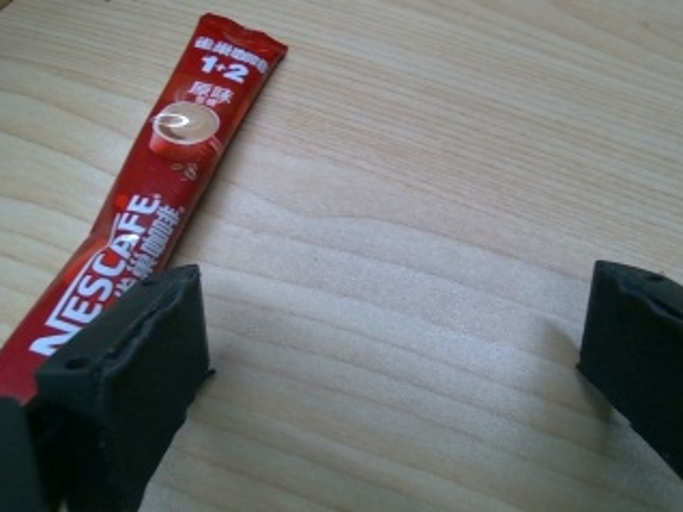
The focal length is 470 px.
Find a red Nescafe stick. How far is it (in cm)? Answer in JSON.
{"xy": [230, 57], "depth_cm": 13.3}
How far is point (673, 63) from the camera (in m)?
0.147
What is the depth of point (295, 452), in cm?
9.3
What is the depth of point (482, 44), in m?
0.151
